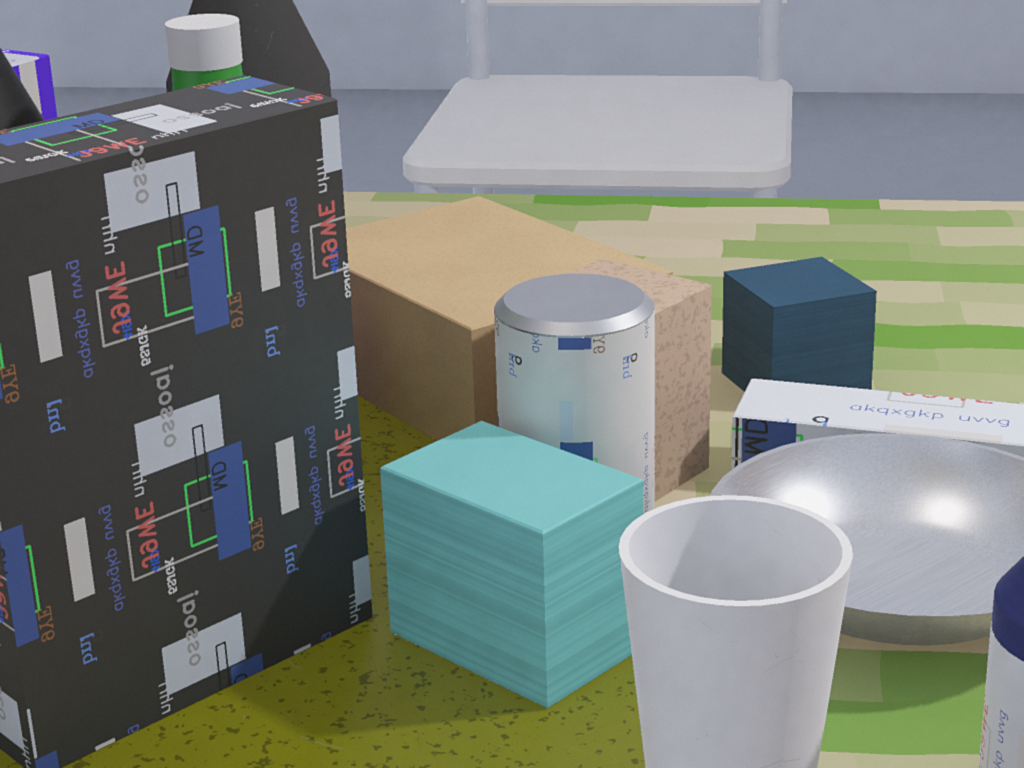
1. For this image, determine the depth of the bowl at x=905, y=526.
80.3 cm
2. For this image, determine the depth of the box at x=509, y=559.
67.7 cm
3. For this image, determine the depth of the surface at x=739, y=518.
60.8 cm
